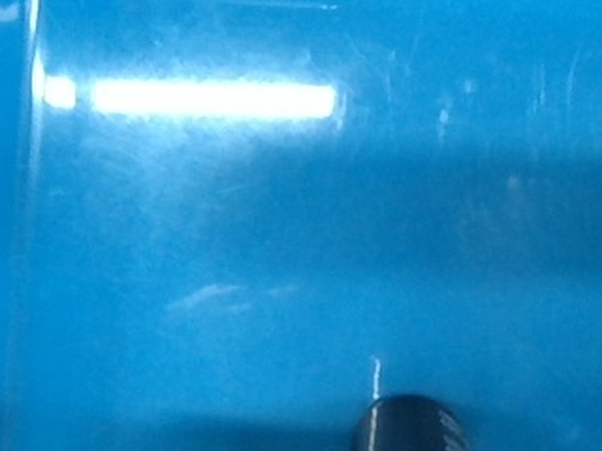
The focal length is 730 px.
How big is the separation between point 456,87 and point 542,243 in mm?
43

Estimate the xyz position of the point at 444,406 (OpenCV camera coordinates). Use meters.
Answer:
(0.036, 0.046, 0.180)

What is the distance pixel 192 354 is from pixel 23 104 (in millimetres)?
74

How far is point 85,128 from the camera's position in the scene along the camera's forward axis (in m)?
0.183

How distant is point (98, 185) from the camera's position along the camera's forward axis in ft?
0.606

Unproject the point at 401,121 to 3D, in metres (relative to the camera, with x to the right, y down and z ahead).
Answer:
(0.025, -0.025, 0.175)

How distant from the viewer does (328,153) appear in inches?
7.01

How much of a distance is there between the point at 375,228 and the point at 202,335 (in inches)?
2.02

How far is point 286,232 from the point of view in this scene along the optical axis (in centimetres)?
18.1

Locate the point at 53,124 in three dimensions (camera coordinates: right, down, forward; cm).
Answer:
(-6.0, -2.5, 18.4)

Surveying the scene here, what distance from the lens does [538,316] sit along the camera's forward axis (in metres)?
0.176

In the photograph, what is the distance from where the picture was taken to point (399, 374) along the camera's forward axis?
0.596ft

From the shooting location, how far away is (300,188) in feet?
0.590

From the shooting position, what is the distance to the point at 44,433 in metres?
0.193

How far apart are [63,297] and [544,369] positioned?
12.2 cm

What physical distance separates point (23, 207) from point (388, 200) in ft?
0.297

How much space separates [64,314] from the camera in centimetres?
18.9
